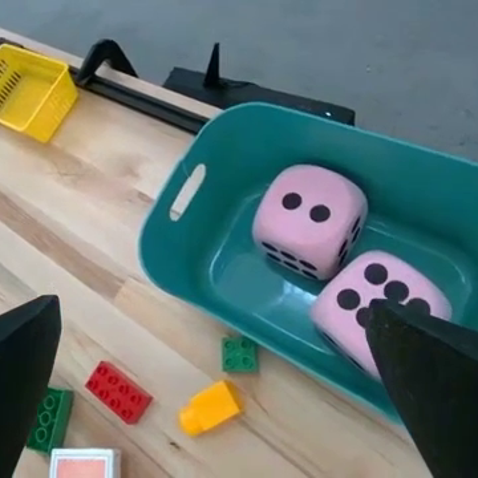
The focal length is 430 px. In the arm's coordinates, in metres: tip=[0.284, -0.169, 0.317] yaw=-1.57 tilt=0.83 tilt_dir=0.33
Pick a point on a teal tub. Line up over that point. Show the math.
Teal tub: pixel (462, 219)
Spot straight below the gripper: (307, 399)
Offset right in the picture ≈ 0.143 m
Offset up in the picture ≈ 0.134 m
Picture right, in the arm's axes = (cos(yaw), sin(yaw)) = (cos(-1.57), sin(-1.57)) = (0.001, -1.000)
Picture up, in the arm's axes = (-sin(yaw), cos(yaw)) = (1.000, 0.001)
Move = offset right * picture right + offset up * picture up = 0.143 * (0.001, -1.000) + 0.134 * (1.000, 0.001) = (0.134, -0.143) m
New position = tip + move = (0.284, -0.169) + (0.134, -0.143) = (0.418, -0.312) m
Distance to move = sqrt(0.134^2 + (-0.143)^2) = 0.196 m
Lined up before the move (within 0.02 m)? 0.196 >= 0.02, so no
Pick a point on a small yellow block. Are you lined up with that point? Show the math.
Small yellow block: pixel (215, 405)
Spot straight below the gripper: (307, 399)
Offset right in the picture ≈ -0.079 m
Offset up in the picture ≈ -0.006 m
Picture right, in the arm's axes = (cos(yaw), sin(yaw)) = (cos(-1.57), sin(-1.57)) = (0.001, -1.000)
Picture up, in the arm's axes = (-sin(yaw), cos(yaw)) = (1.000, 0.001)
Move = offset right * picture right + offset up * picture up = -0.079 * (0.001, -1.000) + (-0.006) * (1.000, 0.001) = (-0.006, 0.079) m
New position = tip + move = (0.284, -0.169) + (-0.006, 0.079) = (0.278, -0.090) m
Distance to move = sqrt((-0.006)^2 + 0.079^2) = 0.079 m
Lined up (within 0.02 m)? 0.079 >= 0.02, so no
